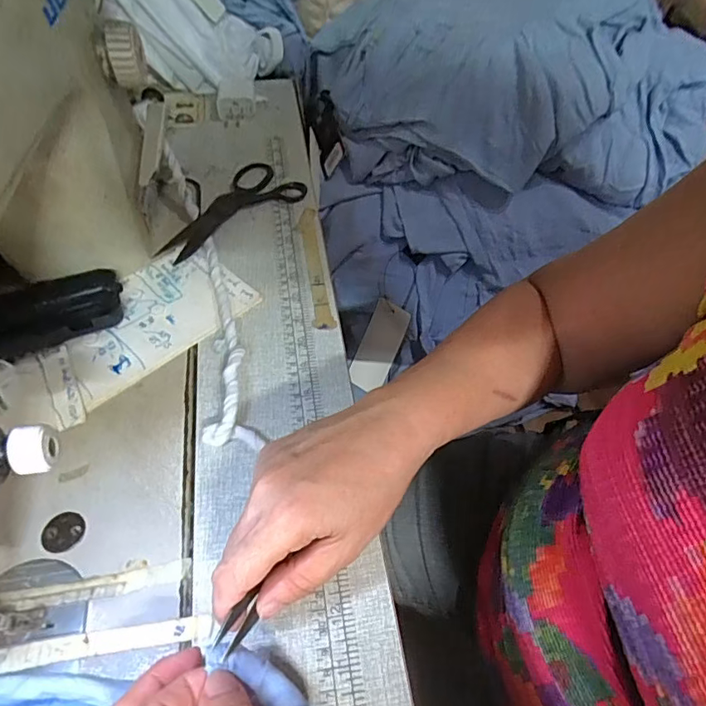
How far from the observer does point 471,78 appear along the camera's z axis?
55.4 cm

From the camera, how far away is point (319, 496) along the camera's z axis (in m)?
0.23

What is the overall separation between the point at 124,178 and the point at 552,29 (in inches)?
17.65

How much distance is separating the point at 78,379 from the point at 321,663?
0.854 feet

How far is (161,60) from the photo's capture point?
2.006 feet

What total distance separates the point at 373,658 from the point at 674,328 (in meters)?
0.26

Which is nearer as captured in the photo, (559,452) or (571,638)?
(571,638)

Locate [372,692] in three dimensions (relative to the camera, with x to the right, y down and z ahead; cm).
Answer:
(1.1, 17.9, 25.1)

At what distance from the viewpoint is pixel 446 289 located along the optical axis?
58.7cm

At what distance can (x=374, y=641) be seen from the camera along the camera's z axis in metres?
0.27

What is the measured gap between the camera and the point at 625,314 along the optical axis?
0.989ft

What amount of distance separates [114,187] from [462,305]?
36.8 centimetres

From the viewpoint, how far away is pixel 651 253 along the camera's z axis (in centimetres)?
27.8

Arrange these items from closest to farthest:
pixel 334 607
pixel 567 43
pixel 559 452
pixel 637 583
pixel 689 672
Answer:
pixel 689 672, pixel 637 583, pixel 334 607, pixel 559 452, pixel 567 43

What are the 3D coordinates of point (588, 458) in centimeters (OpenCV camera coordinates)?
(13.4, 6.0, 27.5)

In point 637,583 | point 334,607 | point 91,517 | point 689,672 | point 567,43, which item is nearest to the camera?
point 689,672

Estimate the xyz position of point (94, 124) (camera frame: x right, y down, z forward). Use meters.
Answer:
(-0.184, -0.162, 0.380)

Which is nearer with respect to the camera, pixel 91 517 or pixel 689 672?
pixel 689 672

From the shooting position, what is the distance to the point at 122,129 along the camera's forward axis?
430 mm

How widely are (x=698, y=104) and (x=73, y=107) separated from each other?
1.905ft

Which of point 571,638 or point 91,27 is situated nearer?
point 571,638

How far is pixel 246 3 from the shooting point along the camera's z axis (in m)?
0.68

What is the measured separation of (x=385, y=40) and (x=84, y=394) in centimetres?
56.3
